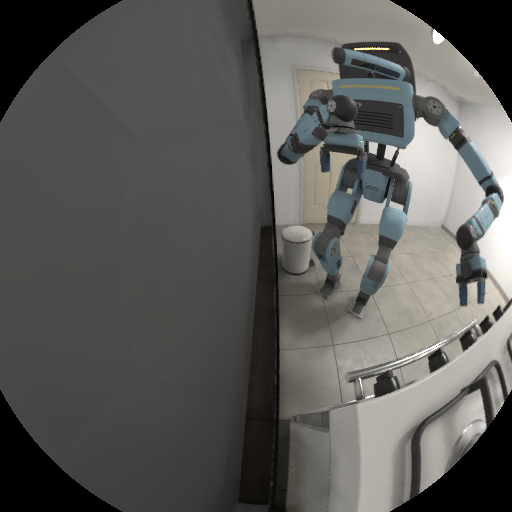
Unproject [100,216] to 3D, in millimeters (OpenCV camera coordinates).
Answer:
(-150, -38, 117)

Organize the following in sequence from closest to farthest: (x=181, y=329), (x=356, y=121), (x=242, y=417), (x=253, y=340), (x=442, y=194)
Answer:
(x=181, y=329) < (x=356, y=121) < (x=242, y=417) < (x=253, y=340) < (x=442, y=194)

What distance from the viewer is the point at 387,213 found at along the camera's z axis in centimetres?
65.4

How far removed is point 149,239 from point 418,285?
1.99 m

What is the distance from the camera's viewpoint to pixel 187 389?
0.772 feet

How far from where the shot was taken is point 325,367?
833mm

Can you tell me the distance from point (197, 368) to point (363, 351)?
1.06 meters

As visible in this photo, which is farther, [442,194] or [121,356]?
[442,194]

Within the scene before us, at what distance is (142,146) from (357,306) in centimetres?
140.1

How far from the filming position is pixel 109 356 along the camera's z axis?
108 mm

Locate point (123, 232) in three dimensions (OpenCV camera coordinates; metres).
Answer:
(-0.146, -0.026, 0.152)

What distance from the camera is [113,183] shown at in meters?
0.13

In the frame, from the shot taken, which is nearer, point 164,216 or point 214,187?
point 164,216

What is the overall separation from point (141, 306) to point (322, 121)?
21.26 inches

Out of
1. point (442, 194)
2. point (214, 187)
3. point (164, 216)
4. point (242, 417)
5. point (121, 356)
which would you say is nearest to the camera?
point (121, 356)

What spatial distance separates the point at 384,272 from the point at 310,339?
0.63 metres

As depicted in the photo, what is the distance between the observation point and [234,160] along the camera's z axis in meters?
0.74

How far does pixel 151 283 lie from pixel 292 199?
2.08m

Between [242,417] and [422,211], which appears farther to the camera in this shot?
[422,211]

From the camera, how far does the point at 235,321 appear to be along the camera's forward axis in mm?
651

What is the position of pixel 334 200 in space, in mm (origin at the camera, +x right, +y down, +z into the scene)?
(427, -302, 848)

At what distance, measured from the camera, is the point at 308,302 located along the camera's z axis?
49.20 inches

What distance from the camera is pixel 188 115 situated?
0.27 m
